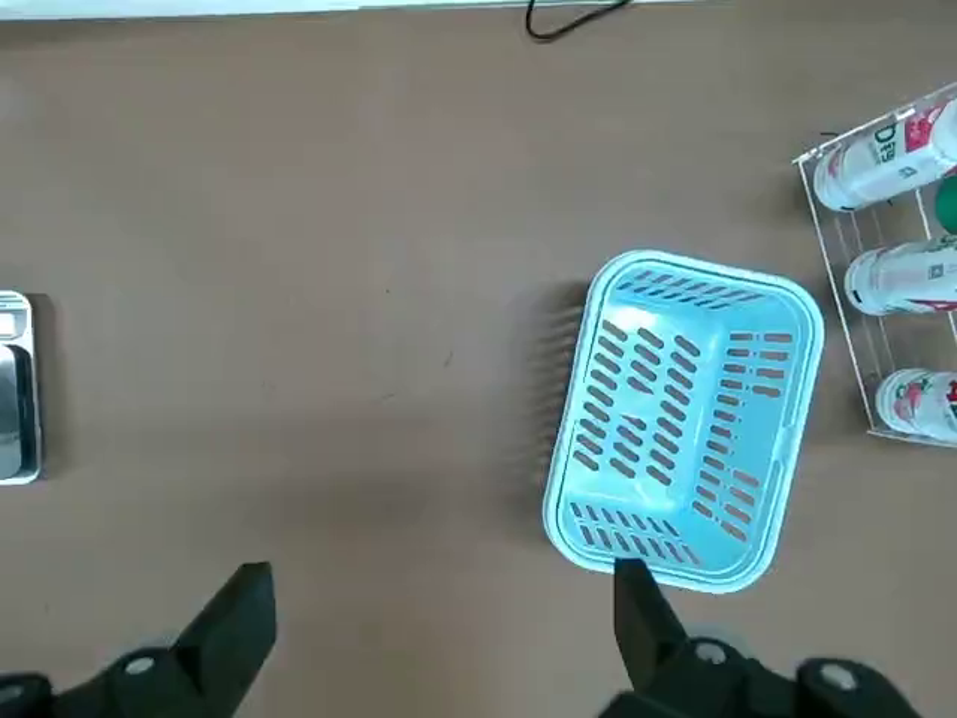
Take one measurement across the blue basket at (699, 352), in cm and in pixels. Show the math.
Real size ≈ 19.8 cm
Opposite edges: (567, 397), (799, 448)
Size in pixels = √((799 − 567)² + (448 − 397)²) = 238 px
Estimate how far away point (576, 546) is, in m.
0.497
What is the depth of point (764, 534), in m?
0.495
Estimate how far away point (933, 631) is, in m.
0.644
